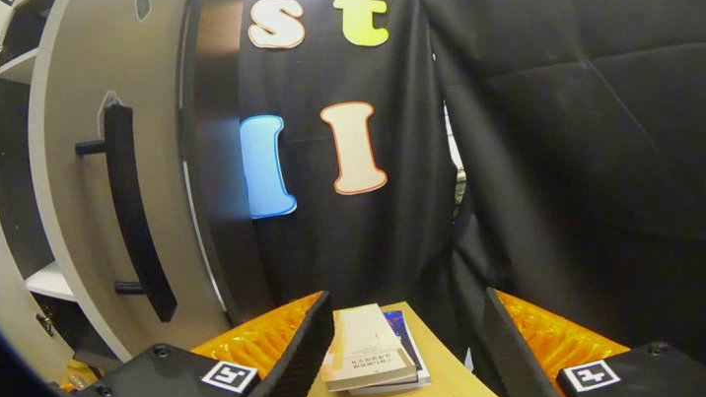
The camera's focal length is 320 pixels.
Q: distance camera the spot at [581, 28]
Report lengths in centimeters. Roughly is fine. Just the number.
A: 41
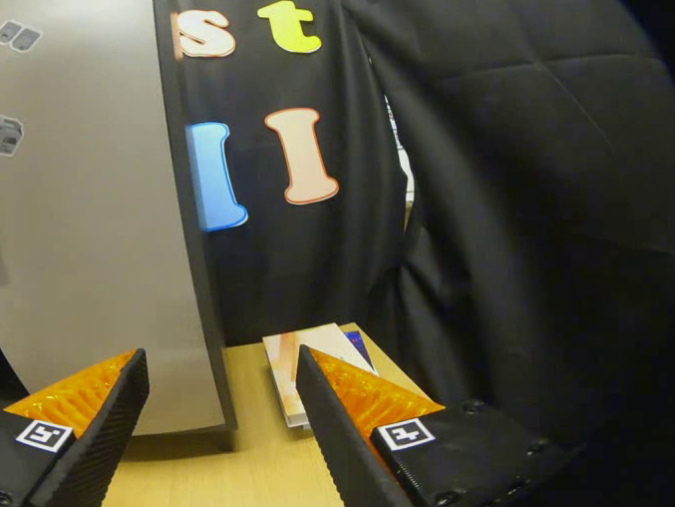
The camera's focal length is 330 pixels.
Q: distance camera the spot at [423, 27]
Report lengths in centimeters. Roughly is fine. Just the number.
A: 64
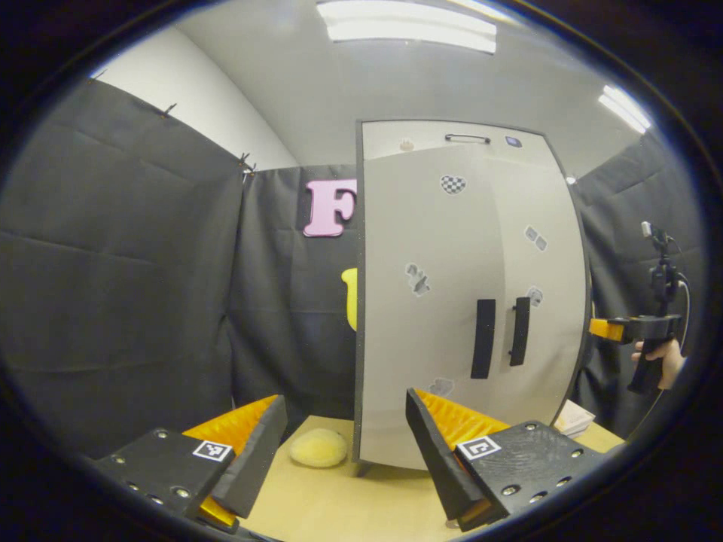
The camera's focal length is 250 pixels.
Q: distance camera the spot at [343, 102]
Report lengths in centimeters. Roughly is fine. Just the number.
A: 158
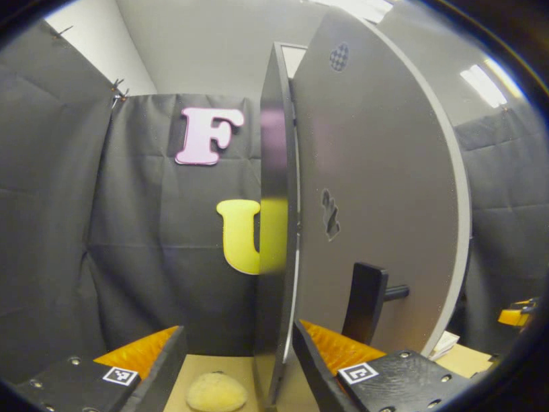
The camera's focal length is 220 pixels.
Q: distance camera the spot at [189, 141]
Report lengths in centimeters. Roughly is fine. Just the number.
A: 86
